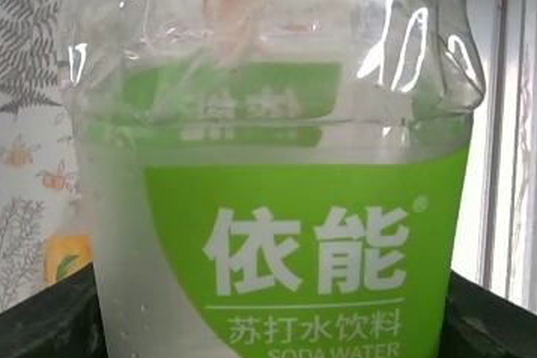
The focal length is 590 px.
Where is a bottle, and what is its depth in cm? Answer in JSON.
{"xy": [271, 69], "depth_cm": 6.9}
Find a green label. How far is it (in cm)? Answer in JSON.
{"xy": [315, 265], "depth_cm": 7.3}
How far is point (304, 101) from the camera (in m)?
0.069
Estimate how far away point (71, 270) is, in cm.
35.1
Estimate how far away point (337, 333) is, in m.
0.077
